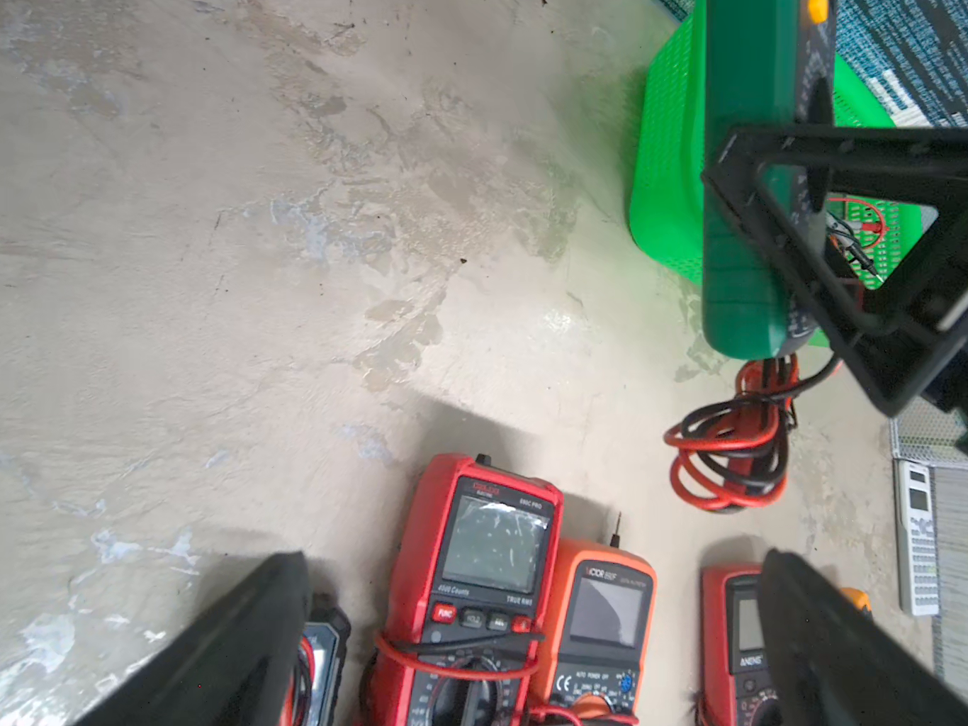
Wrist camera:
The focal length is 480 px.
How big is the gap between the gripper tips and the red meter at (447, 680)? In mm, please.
approx. 177 millimeters
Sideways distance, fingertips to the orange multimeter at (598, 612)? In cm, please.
3.7 centimeters to the right
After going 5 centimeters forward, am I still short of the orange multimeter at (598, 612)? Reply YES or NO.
YES
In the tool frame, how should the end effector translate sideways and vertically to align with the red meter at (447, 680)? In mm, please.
42 millimeters to the left and 160 millimeters down
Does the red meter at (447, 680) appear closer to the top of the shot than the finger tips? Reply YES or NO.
NO
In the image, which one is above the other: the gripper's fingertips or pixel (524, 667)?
the gripper's fingertips
